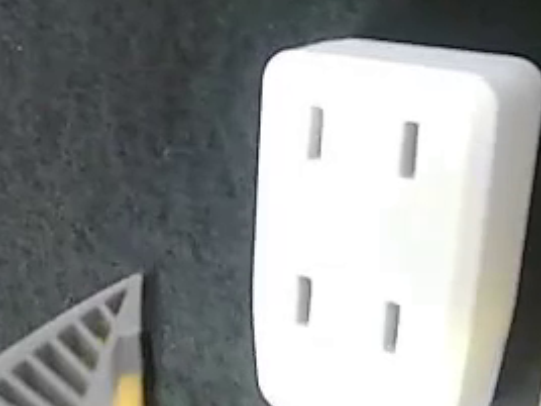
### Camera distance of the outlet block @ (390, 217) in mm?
103

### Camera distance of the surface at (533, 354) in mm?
129

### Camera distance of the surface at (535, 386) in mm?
130

